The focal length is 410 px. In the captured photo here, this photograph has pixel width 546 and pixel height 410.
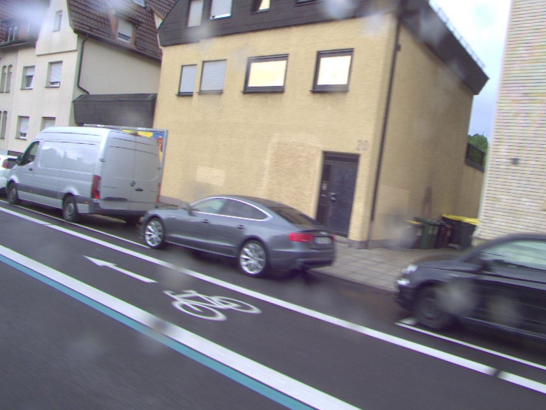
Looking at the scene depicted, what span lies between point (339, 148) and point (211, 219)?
18.0 ft

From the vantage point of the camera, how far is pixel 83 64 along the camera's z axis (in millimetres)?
24352

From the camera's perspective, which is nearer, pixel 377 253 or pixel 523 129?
pixel 523 129

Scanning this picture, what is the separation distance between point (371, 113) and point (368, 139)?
0.74 meters

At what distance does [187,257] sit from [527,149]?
8022 mm

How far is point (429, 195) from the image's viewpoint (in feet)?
50.4

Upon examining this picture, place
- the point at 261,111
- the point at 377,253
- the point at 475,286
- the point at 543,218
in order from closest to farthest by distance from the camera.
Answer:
the point at 475,286
the point at 543,218
the point at 377,253
the point at 261,111

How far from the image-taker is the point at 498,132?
30.7 ft

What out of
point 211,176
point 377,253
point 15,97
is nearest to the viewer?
point 377,253

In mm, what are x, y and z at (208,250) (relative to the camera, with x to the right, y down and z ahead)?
(-1256, 858, 8275)

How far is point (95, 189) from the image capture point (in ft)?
36.3

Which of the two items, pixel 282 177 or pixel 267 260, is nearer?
pixel 267 260

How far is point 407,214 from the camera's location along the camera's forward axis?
14117 mm

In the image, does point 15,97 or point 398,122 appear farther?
point 15,97

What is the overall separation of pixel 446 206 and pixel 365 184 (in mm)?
7300

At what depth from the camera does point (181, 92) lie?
1831 centimetres

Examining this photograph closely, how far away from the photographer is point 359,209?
11.8m

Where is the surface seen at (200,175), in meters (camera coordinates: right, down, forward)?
(-2.84, -1.14, 16.72)

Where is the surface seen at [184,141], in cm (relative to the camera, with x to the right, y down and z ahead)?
(-371, -261, 1795)

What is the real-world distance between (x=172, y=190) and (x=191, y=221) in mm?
10031

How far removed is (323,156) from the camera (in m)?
12.9

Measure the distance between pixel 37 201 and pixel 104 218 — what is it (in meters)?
3.09

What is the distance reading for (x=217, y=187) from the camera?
52.5 ft
